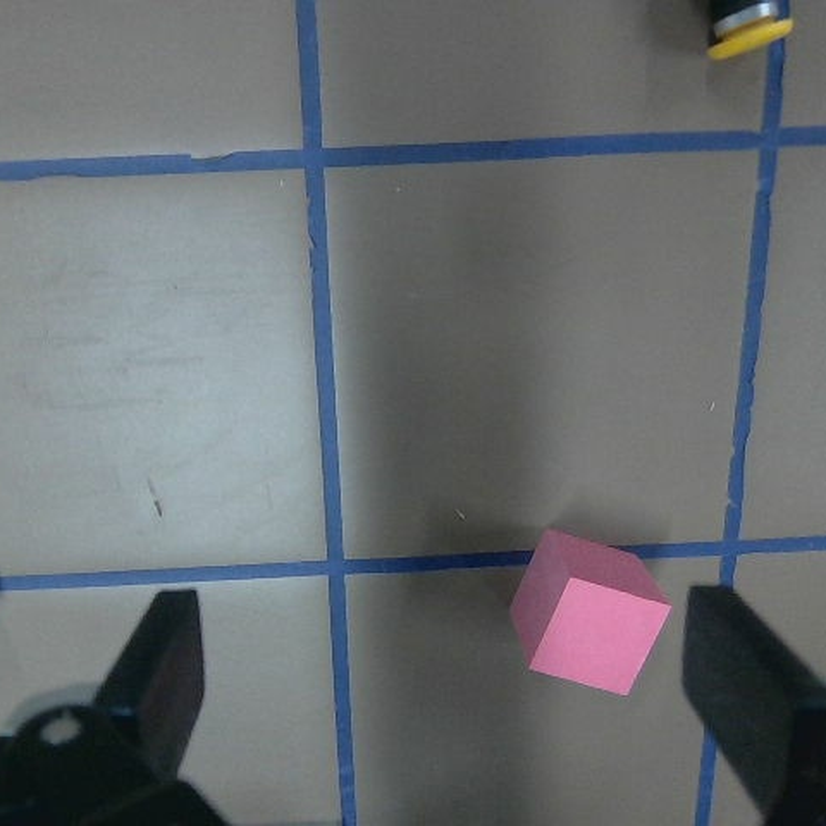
1. If the pink cube at 589,610 were pushed sideways toward the image's middle, would it go left or right?
left
2. Moving the pink cube at 589,610 which way, right or left, would make it less off-centre in the picture?
left
